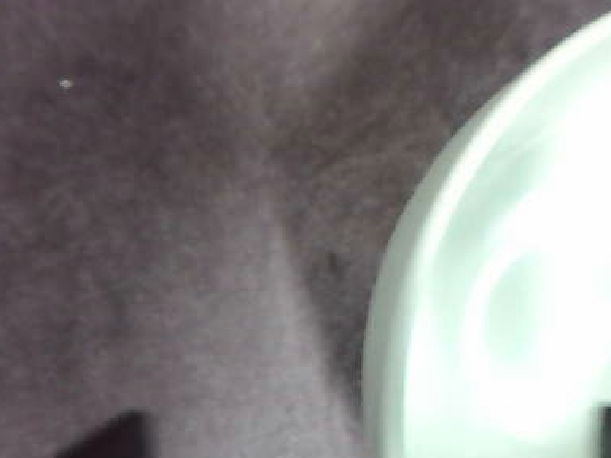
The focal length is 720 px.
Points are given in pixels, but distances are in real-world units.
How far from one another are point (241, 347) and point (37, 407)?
0.040 metres

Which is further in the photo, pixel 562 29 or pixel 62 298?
pixel 562 29

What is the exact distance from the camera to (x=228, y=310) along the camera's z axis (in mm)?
153

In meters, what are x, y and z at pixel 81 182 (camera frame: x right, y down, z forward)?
(-0.043, -0.009, 0.146)

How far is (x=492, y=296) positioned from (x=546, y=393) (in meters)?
0.028

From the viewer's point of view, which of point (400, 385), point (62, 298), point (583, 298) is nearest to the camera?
point (400, 385)

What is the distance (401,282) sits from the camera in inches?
4.15

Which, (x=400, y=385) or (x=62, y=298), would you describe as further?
(x=62, y=298)

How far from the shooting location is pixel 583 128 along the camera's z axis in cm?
15.0

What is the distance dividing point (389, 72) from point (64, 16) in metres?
0.066

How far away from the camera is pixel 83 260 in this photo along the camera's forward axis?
14.7 cm

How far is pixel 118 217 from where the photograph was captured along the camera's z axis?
0.148 m

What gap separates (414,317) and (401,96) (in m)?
0.072

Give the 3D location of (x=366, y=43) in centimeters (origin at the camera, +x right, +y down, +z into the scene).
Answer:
(1.4, -4.1, 15.9)

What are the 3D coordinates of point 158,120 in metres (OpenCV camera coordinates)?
(-0.029, -0.022, 0.150)

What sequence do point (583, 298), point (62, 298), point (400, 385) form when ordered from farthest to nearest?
point (583, 298) → point (62, 298) → point (400, 385)

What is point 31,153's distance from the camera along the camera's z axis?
144mm

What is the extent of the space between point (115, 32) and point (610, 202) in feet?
0.373

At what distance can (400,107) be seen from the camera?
16.1 cm

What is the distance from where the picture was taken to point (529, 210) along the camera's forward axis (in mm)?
160

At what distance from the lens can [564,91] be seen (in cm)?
13.5

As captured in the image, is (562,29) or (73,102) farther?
(562,29)

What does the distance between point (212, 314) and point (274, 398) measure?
0.90 inches
